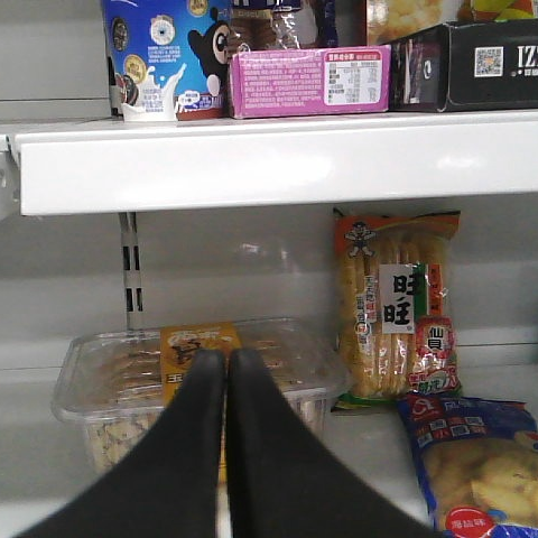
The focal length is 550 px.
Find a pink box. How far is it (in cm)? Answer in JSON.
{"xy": [309, 81], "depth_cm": 30.5}
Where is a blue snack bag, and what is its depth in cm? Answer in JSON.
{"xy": [480, 461], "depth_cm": 43.1}
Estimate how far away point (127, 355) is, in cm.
51.1
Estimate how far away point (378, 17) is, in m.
0.461
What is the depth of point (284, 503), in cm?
6.4
